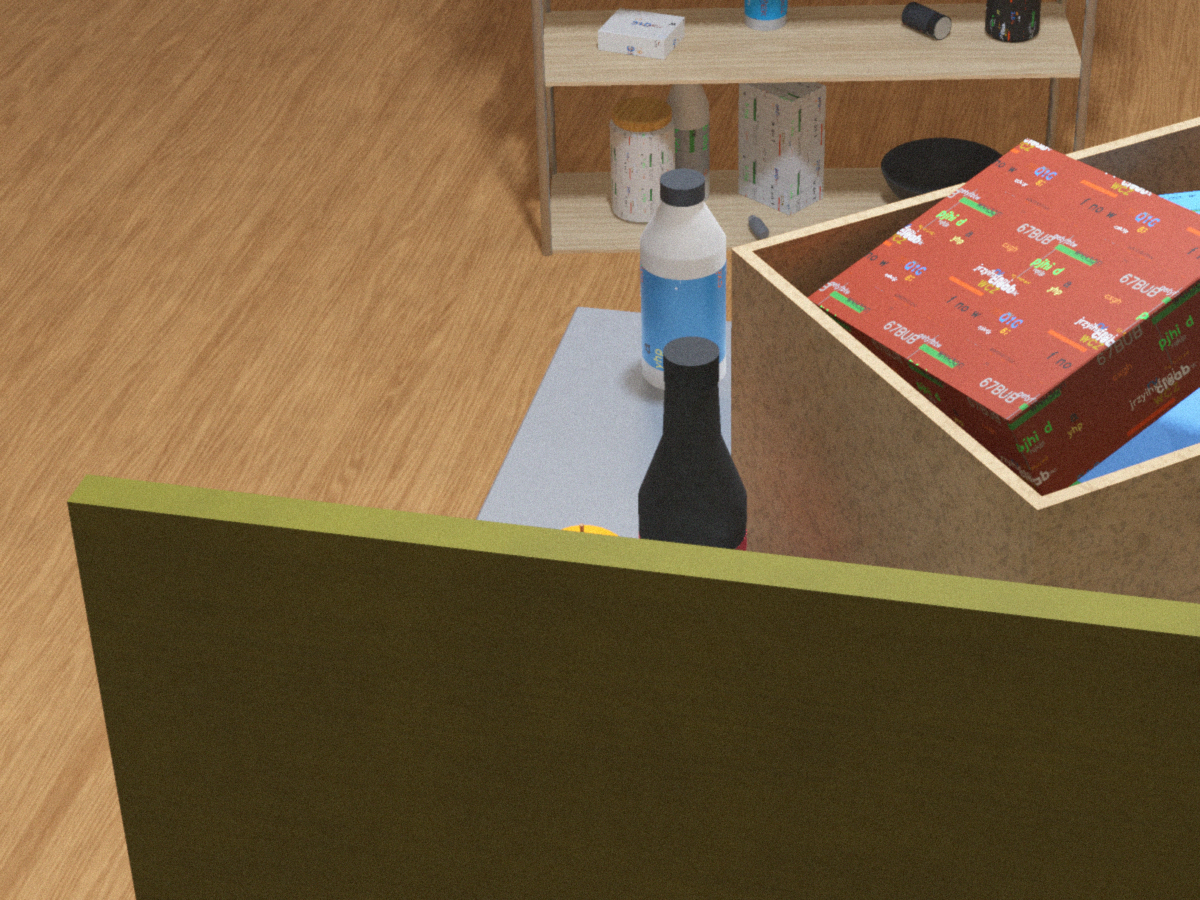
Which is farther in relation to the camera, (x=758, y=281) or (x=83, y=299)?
(x=83, y=299)

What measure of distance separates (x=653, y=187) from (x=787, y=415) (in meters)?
1.97

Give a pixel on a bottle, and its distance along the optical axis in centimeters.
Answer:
[681, 272], 168.8 centimeters

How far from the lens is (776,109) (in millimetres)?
3367

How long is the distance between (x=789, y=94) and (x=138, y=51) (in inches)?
44.92

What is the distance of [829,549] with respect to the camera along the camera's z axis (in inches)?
57.12

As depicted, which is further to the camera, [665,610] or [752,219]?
[752,219]

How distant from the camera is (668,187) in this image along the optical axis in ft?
5.49

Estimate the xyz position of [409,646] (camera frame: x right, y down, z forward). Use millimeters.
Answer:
(-77, 79, 1021)

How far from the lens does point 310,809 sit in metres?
1.08

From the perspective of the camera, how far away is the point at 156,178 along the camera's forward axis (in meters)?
3.59

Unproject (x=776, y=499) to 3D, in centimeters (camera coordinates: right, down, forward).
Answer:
(10.4, 2.9, 149.6)

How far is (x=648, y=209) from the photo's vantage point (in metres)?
3.41

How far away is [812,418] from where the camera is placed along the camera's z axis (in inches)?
56.08

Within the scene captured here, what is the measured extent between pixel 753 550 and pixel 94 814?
3.721ft

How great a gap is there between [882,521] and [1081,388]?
0.463 ft

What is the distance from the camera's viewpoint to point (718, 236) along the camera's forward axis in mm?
1695

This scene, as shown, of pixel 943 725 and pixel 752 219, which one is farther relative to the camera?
pixel 752 219
